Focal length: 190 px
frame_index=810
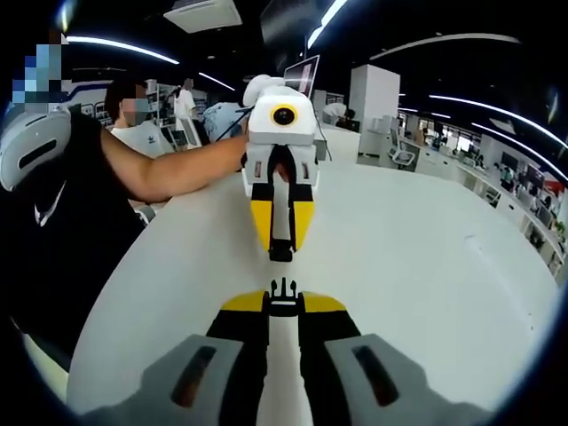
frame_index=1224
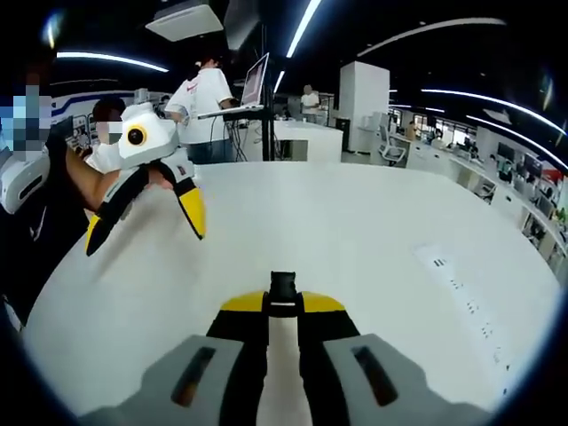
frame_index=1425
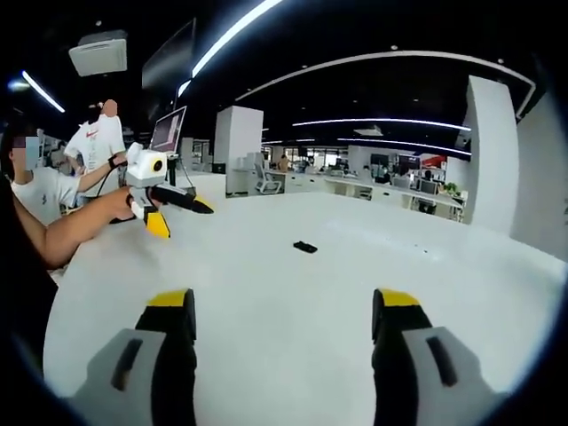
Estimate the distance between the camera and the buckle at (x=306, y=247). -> approximately 332 mm
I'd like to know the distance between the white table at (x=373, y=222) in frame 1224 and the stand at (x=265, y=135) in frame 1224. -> approximately 794 mm
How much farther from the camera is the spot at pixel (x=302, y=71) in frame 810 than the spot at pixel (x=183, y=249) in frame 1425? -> 397 mm
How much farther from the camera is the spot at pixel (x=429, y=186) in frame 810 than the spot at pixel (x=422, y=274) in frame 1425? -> 255 mm
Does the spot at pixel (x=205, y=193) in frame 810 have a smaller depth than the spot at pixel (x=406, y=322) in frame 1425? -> no
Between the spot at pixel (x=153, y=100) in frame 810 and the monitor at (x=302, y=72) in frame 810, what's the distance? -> approximately 5078 mm
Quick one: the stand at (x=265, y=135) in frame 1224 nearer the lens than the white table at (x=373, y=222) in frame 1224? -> no
